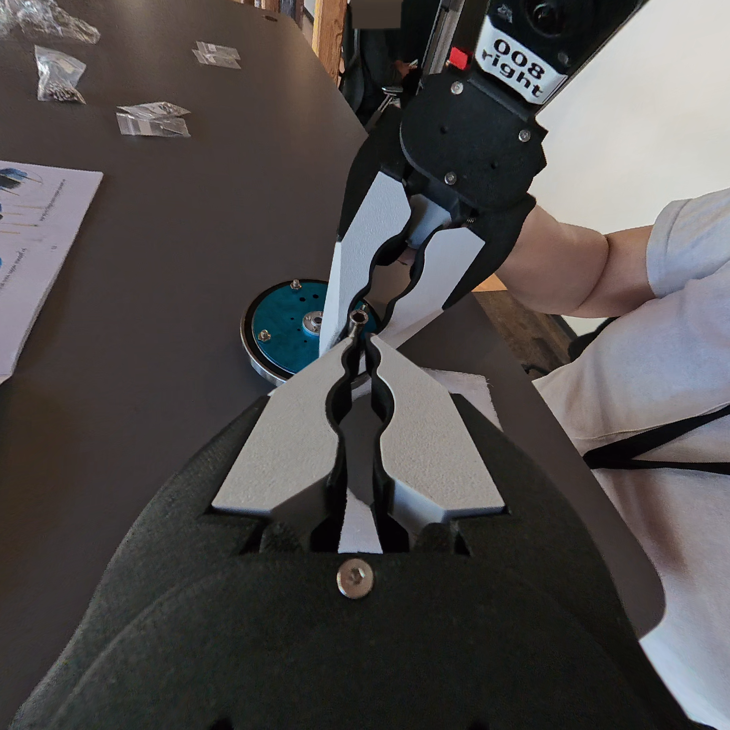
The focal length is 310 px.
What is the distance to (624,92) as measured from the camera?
1.716 metres

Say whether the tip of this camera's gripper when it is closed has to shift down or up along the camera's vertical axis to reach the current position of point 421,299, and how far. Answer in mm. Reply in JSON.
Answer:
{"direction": "up", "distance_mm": 20}

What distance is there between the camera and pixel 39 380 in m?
0.166

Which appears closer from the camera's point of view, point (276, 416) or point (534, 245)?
point (276, 416)

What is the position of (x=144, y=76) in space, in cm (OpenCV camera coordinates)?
(-28.5, -37.3, 39.6)

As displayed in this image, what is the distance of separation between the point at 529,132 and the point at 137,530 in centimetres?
21.5

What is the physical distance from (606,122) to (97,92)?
8.305 feet

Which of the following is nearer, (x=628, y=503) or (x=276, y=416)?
(x=276, y=416)

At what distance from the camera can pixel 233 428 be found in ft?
0.276

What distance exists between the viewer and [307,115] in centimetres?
45.0

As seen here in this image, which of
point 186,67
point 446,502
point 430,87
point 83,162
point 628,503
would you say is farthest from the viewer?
point 186,67

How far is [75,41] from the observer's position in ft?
1.321

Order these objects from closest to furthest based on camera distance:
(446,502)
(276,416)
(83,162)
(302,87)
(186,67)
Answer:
(446,502) → (276,416) → (83,162) → (186,67) → (302,87)

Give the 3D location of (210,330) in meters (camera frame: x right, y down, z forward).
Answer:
(-0.105, -0.023, 0.209)

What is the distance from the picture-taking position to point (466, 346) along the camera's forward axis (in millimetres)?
259

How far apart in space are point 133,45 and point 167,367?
0.564 m

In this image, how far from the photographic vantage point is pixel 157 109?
345mm

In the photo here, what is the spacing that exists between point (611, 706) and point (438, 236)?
0.532ft

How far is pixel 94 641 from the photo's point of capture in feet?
0.154

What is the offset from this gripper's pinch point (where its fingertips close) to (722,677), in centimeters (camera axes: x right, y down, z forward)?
(21.0, 19.8, 2.7)

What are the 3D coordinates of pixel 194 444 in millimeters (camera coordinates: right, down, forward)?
(-93, 43, 167)

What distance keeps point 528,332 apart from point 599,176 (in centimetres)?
101.0

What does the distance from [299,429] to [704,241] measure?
0.381 m

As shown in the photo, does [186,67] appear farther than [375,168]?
Yes

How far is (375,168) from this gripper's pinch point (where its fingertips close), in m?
0.085

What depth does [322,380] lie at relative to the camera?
0.103 meters

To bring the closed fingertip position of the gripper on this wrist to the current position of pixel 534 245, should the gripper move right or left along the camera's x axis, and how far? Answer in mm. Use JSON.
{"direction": "right", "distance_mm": 161}
